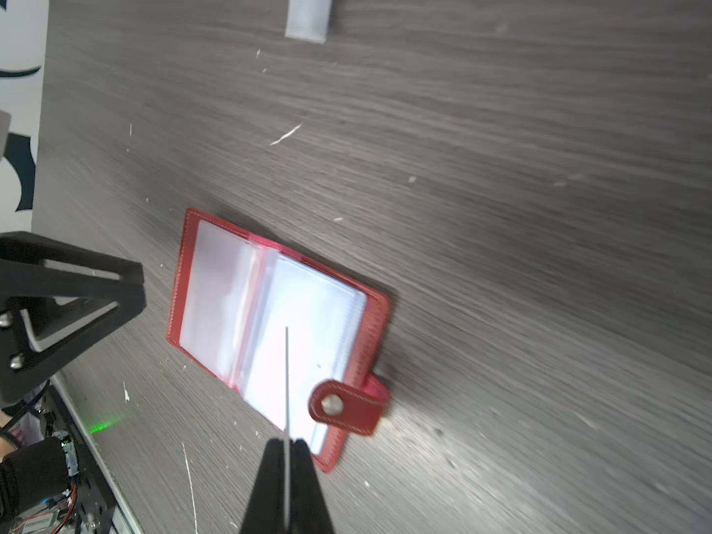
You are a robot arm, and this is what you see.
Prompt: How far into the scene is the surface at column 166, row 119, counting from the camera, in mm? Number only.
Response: 256

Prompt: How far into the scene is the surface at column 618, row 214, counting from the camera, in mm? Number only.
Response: 133

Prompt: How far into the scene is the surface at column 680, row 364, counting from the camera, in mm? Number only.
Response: 129

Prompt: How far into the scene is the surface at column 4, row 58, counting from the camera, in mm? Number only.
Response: 381

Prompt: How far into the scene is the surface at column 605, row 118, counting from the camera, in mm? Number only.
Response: 133

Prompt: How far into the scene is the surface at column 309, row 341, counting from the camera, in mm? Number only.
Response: 189

